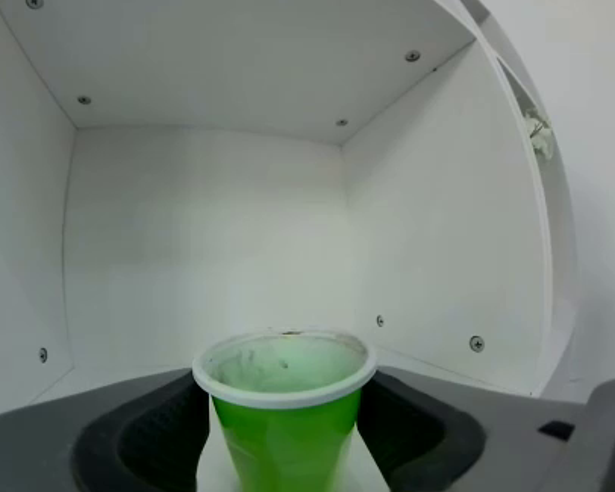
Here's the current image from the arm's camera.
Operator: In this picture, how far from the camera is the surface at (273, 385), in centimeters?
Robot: 9.4 cm
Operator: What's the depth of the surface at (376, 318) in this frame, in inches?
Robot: 11.6 in
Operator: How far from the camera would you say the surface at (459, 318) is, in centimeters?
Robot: 19.1 cm
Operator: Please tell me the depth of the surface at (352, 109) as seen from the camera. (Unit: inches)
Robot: 10.5 in
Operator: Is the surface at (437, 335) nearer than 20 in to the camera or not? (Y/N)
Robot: Y
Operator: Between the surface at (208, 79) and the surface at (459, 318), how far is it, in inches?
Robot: 13.2 in
